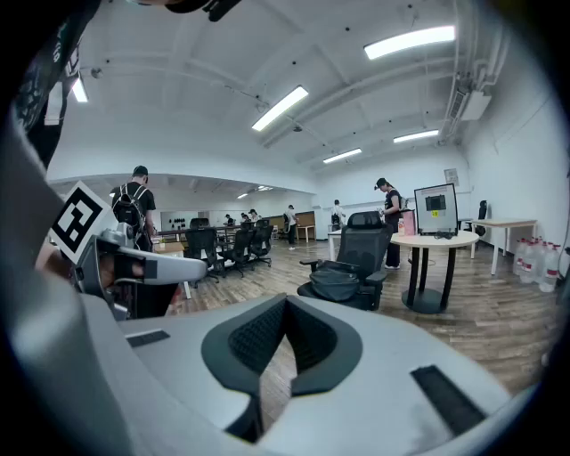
Q1. Along the optical axis, what's the offset from the spot at (198, 258) to the spot at (211, 175) in meters? Answer in JSON.
A1. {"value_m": 0.82}

Q2. Which is closest to the camera between the spot at (394, 162) and the spot at (208, 118)? Answer in JSON.
A2. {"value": "spot at (208, 118)"}

Q3. camera to the spot at (195, 301) distance pls
Answer in meters. Answer in JSON.
A3. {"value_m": 1.51}

Q4. Need depth of the spot at (311, 112) from the camera. Answer in meters. Answer in JSON.
A4. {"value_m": 2.63}

Q5. What's the distance to the spot at (368, 306) from the camera position in meters? Answer in JSON.
A5. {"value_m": 0.70}

